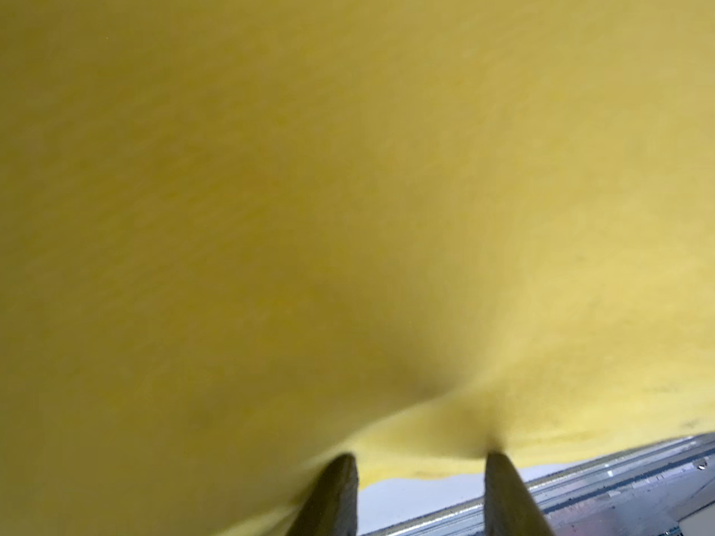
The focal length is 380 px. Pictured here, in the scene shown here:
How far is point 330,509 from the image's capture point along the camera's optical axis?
0.08 meters

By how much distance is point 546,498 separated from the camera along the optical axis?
0.858ft

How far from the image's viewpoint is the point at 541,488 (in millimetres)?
246

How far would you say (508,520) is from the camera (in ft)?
0.22

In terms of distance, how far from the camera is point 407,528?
0.23m

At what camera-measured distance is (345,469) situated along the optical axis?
0.09m

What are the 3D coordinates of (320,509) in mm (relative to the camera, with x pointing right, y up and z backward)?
(-6, -44, -77)

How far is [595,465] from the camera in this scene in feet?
0.80

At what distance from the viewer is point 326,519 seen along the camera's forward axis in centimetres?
7.4

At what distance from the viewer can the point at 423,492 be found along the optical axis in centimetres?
19.8
